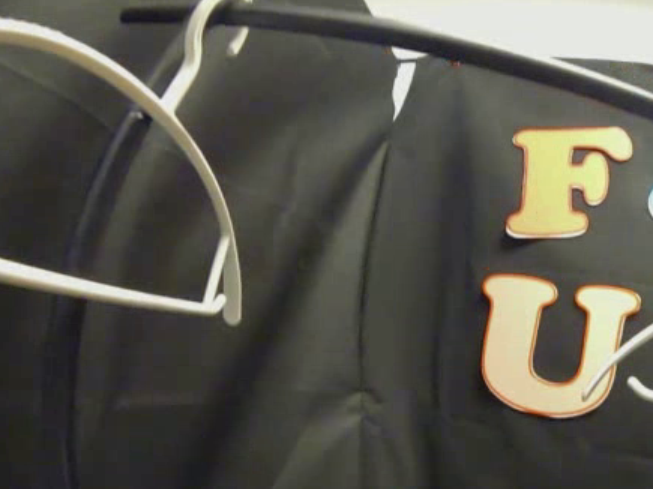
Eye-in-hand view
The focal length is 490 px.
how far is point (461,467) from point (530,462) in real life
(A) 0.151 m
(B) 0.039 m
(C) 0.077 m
(A)
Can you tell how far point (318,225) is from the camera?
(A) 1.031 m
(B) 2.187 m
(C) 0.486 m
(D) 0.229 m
(A)
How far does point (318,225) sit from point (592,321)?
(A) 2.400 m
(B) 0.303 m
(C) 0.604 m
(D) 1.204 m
(C)
